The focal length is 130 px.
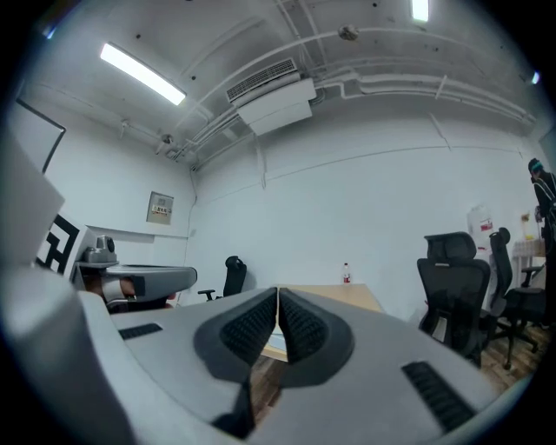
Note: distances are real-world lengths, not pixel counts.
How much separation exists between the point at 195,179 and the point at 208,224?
4.072 feet

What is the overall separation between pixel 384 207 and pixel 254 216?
1589 mm

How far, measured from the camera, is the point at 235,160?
221.3 centimetres

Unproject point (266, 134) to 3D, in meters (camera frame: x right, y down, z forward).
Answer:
(-0.236, -1.574, 2.051)

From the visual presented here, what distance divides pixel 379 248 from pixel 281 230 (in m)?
1.112

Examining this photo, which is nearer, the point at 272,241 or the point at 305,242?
the point at 305,242

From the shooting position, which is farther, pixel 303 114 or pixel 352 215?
pixel 303 114

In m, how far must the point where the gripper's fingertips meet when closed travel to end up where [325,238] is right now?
1.373

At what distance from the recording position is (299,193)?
158.9 cm

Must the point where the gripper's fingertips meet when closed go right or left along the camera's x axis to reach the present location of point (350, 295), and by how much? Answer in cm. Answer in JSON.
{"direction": "right", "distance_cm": 59.6}

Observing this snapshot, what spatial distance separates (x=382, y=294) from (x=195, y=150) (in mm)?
3595

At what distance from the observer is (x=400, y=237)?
104.5cm

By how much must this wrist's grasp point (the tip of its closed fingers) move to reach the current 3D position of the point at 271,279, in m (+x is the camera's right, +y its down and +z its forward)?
(-0.095, 0.653, 1.459)

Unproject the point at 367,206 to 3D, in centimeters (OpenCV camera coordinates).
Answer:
(93.2, -17.9, 124.2)

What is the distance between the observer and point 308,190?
1545 mm

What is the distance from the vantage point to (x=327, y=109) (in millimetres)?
1635

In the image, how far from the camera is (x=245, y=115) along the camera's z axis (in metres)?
1.432

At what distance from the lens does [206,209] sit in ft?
7.633

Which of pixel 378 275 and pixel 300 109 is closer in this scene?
pixel 378 275

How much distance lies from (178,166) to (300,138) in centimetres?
250.4

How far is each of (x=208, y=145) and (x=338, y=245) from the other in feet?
9.652

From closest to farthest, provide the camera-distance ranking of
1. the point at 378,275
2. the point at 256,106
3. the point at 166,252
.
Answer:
1. the point at 378,275
2. the point at 256,106
3. the point at 166,252

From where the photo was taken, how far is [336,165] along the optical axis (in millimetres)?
1449

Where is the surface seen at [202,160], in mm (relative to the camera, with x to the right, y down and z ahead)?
(-1711, -1402, 2513)

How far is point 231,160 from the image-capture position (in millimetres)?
2266

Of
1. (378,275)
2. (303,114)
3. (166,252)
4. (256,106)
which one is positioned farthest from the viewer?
(166,252)

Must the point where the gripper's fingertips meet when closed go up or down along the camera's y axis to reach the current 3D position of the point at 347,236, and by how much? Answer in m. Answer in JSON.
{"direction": "down", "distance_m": 0.091}
